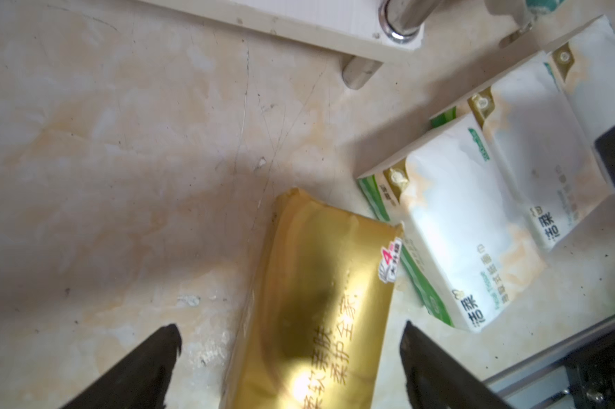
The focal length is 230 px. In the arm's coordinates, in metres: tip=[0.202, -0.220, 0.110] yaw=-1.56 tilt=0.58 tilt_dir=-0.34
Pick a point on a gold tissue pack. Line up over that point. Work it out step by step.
Gold tissue pack: at (314, 322)
Where the gripper would land: (272, 310)
Error right in the image ~ 0.021 m
Error up in the image ~ -0.005 m
Image right, in the arm's axes = (cos(yaw), sin(yaw)) = (cos(-1.56), sin(-1.56)) = (0.011, -1.000)
Image up, in the arm's axes = (-sin(yaw), cos(yaw)) = (1.000, 0.011)
Move = error right * image right + error up * image up = 0.021 * (0.011, -1.000) + (-0.005) * (1.000, 0.011) = (-0.005, -0.021) m
New position = tip + move = (0.202, -0.220) + (-0.005, -0.021) = (0.197, -0.241) m
Length of the move = sqrt((-0.005)**2 + (-0.021)**2) = 0.022 m
Lined up to begin with (within 0.02 m)? 0.022 >= 0.02, so no
